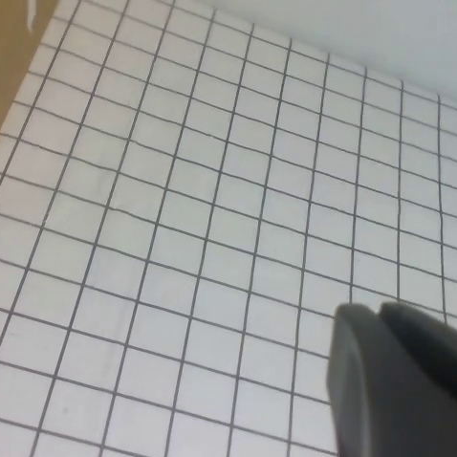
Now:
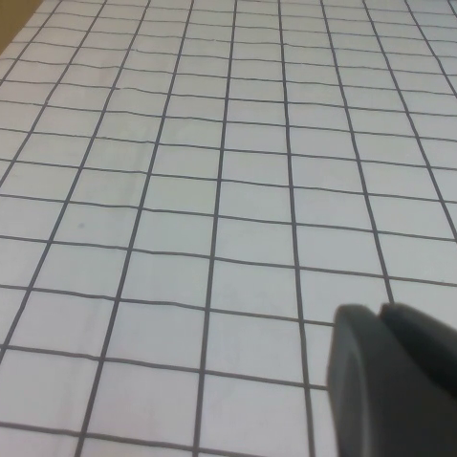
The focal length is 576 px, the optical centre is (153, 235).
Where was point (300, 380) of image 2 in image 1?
out of view
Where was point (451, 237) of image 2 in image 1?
out of view
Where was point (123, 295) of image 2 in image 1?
out of view
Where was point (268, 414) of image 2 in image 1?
out of view
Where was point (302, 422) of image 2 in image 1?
out of view
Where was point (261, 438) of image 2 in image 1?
out of view
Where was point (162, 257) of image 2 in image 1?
out of view
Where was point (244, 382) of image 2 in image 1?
out of view
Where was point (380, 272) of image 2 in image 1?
out of view
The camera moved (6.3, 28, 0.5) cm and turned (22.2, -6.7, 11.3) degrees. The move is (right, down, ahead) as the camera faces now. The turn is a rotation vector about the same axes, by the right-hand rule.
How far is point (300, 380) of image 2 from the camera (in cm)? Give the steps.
Same point in image 1: out of view, so can't triangulate
Estimated depth ≈ 25.2 cm
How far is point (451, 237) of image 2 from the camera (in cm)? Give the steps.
Same point in image 1: out of view, so can't triangulate
Estimated depth ≈ 32.7 cm
